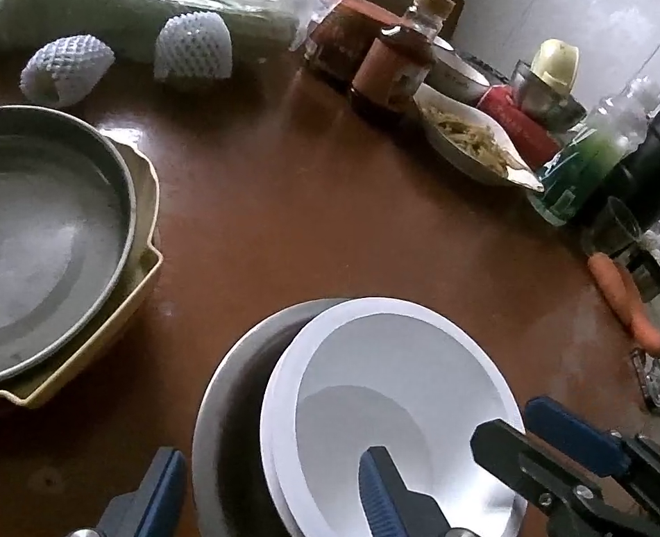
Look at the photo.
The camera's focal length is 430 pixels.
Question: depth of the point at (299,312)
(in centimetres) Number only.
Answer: 16.4

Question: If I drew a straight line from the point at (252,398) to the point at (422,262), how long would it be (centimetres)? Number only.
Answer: 19.8

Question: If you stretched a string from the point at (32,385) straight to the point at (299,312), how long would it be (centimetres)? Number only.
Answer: 10.1

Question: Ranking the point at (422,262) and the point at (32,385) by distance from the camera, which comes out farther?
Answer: point at (422,262)

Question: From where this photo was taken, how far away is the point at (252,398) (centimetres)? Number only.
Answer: 13.5

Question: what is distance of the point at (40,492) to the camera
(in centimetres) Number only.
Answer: 11.6

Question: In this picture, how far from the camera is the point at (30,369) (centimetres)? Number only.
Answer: 11.1

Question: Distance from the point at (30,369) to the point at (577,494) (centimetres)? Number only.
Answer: 18.4

